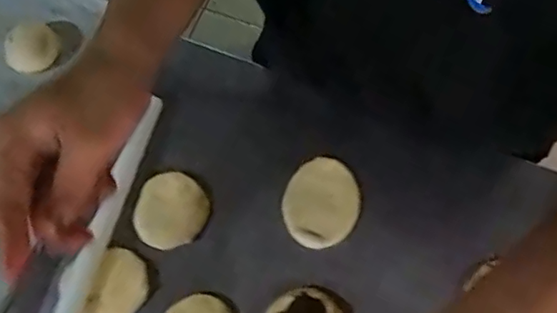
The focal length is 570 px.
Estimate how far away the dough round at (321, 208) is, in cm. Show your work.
Endpoints: (321, 156), (321, 249)
True size ≈ 9.6 cm
Size in the image = 249 - 156 = 93 px
Distance = focal length * true size / size in the image = 570 * 9.6 / 93 = 58.8 cm
